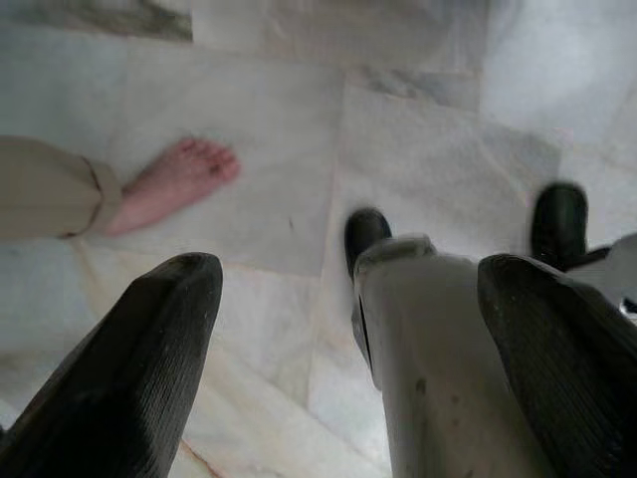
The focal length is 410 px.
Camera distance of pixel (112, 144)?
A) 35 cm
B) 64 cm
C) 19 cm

B) 64 cm

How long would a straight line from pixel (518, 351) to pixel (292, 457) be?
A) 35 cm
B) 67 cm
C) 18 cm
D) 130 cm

B) 67 cm

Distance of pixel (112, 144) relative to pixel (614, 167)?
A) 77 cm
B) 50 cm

A) 77 cm

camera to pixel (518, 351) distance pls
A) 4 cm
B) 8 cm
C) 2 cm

B) 8 cm

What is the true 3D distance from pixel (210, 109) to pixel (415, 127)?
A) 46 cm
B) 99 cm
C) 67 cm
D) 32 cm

D) 32 cm

